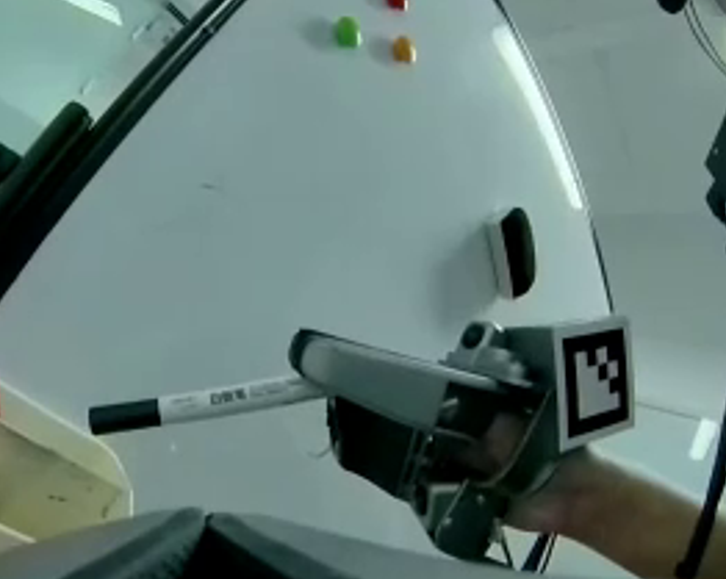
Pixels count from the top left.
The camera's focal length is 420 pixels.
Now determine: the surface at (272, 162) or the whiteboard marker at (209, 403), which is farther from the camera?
the surface at (272, 162)
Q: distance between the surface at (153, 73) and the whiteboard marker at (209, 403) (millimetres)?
214 millimetres
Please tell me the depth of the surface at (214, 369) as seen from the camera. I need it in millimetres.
284 millimetres
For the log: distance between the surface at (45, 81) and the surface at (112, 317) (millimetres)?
1321 millimetres
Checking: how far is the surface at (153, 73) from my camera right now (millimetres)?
232 millimetres
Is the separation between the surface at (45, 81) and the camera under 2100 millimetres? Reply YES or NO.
YES
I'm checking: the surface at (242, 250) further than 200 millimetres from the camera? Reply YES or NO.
YES
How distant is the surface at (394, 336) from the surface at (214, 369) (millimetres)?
199 millimetres
